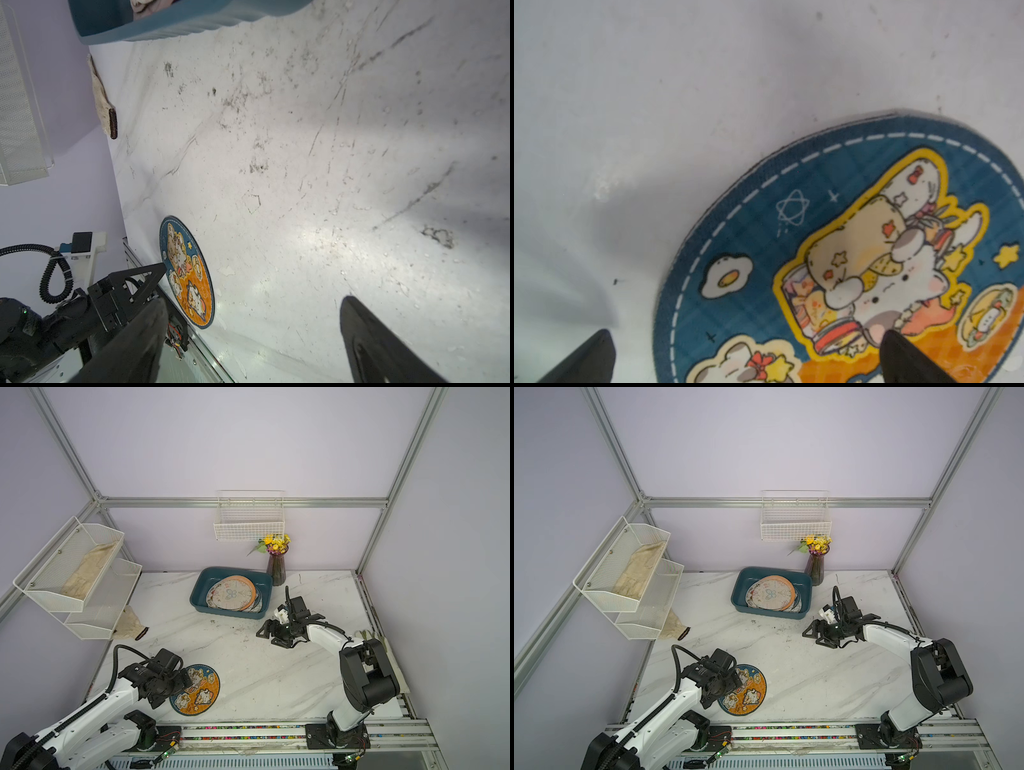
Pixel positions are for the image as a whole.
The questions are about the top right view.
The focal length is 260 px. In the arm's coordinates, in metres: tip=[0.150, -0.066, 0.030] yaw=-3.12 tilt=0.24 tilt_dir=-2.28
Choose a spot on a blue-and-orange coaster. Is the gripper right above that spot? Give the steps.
Blue-and-orange coaster: at (848, 249)
Spot straight below the gripper: (748, 322)
Error right in the picture ≈ 0.039 m
Error up in the picture ≈ 0.027 m
Picture right, in the arm's axes = (cos(yaw), sin(yaw)) = (cos(-3.12), sin(-3.12)) = (-1.000, -0.022)
Picture up, in the arm's axes = (-sin(yaw), cos(yaw)) = (0.022, -1.000)
Move = error right * picture right + error up * picture up = 0.039 * (-1.000, -0.022) + 0.027 * (0.022, -1.000) = (-0.038, -0.028) m
New position = tip + move = (0.150, -0.066) + (-0.038, -0.028) = (0.112, -0.094) m
Length of the move = sqrt((-0.038)^2 + (-0.028)^2) = 0.047 m
Lined up (within 0.02 m)? 0.047 >= 0.02, so no
